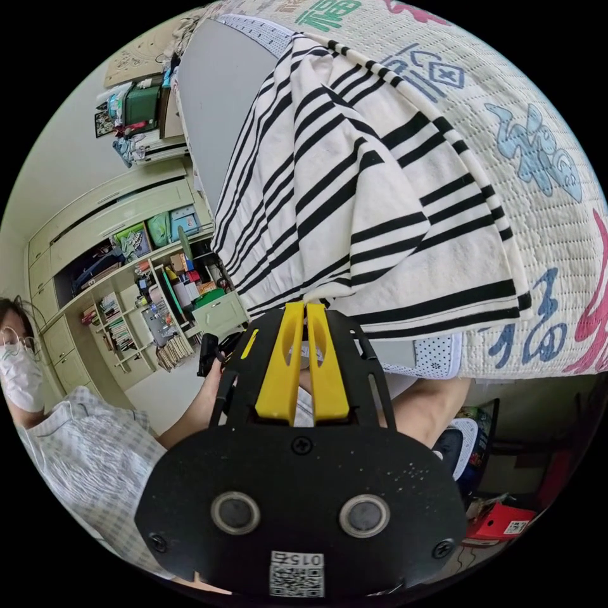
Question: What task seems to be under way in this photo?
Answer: Someone seems to be using the gripper to handle or fold a piece of cloth.

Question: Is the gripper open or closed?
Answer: The gripper is nearly closed, with only a narrow gap between its fingers.

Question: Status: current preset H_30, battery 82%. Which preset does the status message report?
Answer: The current preset is H_30.

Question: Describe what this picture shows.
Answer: A fisheye view shows a black gripper with yellow fingers in front of a black-and-white striped cloth on a bed-like surface, with a masked person at the left and shelves in the background.

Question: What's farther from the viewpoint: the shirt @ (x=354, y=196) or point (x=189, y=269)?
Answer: point (x=189, y=269)

